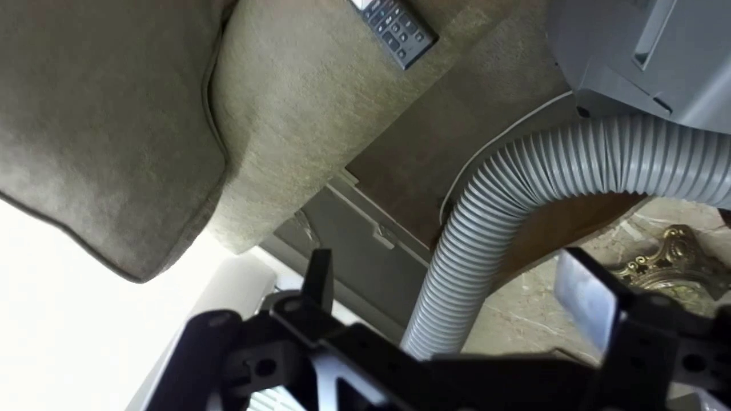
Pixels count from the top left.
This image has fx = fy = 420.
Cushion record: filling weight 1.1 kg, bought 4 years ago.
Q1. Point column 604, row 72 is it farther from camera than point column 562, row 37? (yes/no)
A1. no

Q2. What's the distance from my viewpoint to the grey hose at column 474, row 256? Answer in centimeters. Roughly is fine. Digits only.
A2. 80

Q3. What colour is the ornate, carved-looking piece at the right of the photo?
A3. It is a dull gold colour.

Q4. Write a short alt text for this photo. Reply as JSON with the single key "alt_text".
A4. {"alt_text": "Tilted view past a black gripper of a sofa with a cushion and a remote control, beside a thick ribbed hose and an ornate gold-coloured piece."}

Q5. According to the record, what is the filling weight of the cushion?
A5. The cushion's filling weight is 1.1 kg.

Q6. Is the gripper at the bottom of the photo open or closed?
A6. The gripper is open, with a wide gap between its fingers.

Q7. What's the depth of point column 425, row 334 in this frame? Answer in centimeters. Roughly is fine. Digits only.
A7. 92

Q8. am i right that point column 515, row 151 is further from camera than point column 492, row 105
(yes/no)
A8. no

